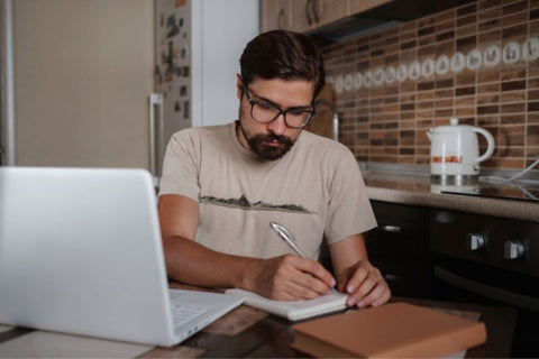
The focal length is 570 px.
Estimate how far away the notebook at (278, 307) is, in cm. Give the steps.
Edges: (225, 293), (347, 295)
Physical span ≈ 19.0 cm
Span in pixels = sqrt((347 - 225)^2 + (295 - 293)^2) = 122 px
Depth = focal length * physical span / span in pixels = 570 * 19.0 / 122 = 88.8 cm
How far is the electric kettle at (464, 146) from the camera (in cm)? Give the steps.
Edges: (430, 145), (495, 145)
Physical span ≈ 23.7 cm
Span in pixels = 495 - 430 = 65 px
Depth = focal length * physical span / span in pixels = 570 * 23.7 / 65 = 207.8 cm
